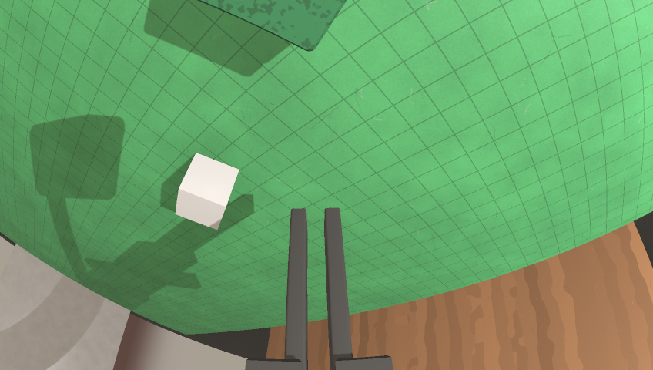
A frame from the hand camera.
does the tool need to go right to center on the block at pixel (205,191)
No
How far does the surface at (608,188) sit from the gripper fingertips? Answer in metres. Just the number.
0.217
Along the approach axis, how far is the block at pixel (205,191) ahead of the jaws? Answer in metres. Just the number.
0.036
Quick sanity check: is the surface at (32,77) closer than 0.13 meters to the end effector tips?
No
